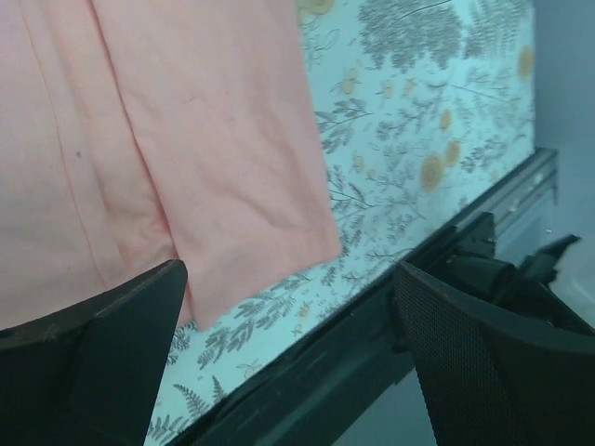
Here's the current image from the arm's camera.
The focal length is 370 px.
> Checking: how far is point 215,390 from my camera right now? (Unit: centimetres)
About 26.2 cm.
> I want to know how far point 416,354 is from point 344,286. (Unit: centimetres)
About 19.9 cm, straight-line.
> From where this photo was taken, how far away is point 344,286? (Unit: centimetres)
32.3 cm, roughly.
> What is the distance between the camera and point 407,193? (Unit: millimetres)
It's about 351 mm away.
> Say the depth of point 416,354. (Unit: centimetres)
Approximately 12.4 cm.
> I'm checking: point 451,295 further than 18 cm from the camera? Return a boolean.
False
